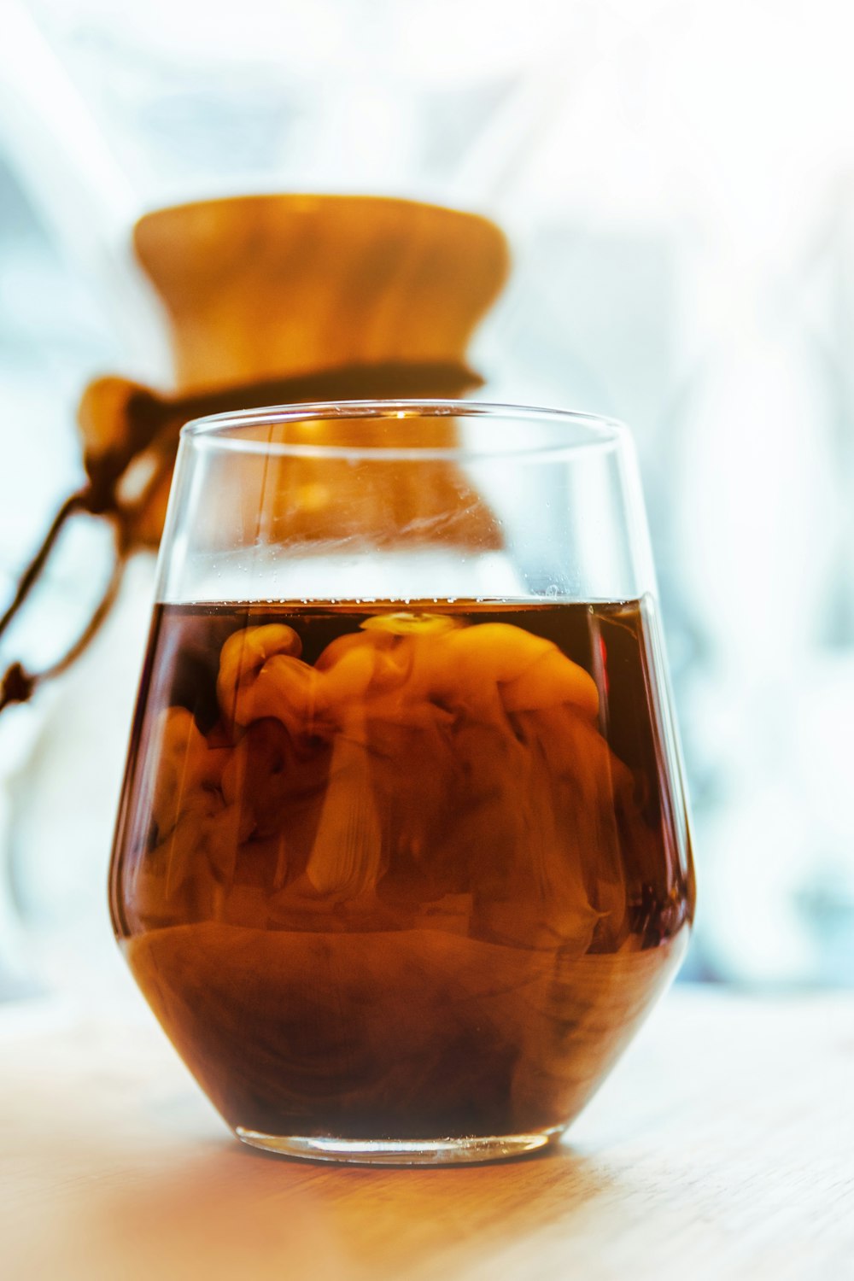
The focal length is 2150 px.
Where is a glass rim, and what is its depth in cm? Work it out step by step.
Location: (400, 410)
Edges: (181, 429), (626, 433)
Span in the image = √((626 − 181)² + (433 − 429)²) = 445 px
Actual span ≈ 6.7 cm
Distance from the camera = focal length × actual span ÷ span in the image = 2150 × 6.7 ÷ 445 = 32.4 cm
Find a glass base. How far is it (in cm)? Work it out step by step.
Location: (404, 1147)
Edges: (242, 1142), (559, 1137)
Span in the image = √((559 − 242)² + (1142 − 1137)²) = 317 px
Actual span ≈ 4.7 cm
Distance from the camera = focal length × actual span ÷ span in the image = 2150 × 4.7 ÷ 317 = 31.9 cm
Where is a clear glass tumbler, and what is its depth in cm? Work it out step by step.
Location: (402, 775)
Edges: (397, 1160), (407, 401)
Span in the image = √((407 − 397)² + (1160 − 401)²) = 759 px
Actual span ≈ 11.0 cm
Distance from the camera = focal length × actual span ÷ span in the image = 2150 × 11.0 ÷ 759 = 31.2 cm
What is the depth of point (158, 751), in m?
0.325
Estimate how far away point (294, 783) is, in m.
0.304
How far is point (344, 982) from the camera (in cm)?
30.2
